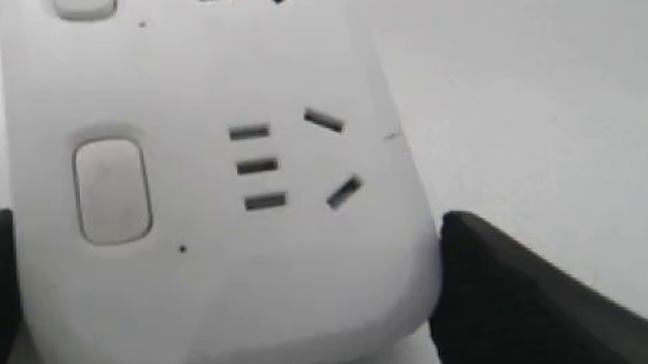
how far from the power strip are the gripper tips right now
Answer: Around 1.4 inches.
